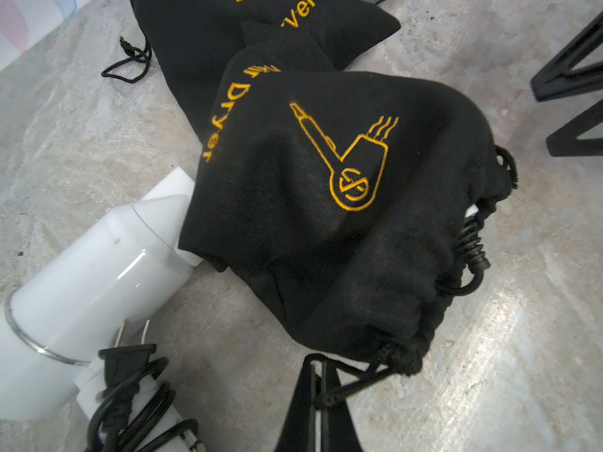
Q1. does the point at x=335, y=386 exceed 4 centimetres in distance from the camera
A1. Yes.

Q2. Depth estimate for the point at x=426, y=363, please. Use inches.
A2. 6.4 inches, roughly.

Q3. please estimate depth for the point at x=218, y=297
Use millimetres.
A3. Roughly 200 millimetres from the viewpoint.

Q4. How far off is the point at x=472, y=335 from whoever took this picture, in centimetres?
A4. Depth: 16.5 centimetres.

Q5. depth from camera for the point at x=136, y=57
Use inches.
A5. Around 11.8 inches.

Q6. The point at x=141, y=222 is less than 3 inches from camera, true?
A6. No.

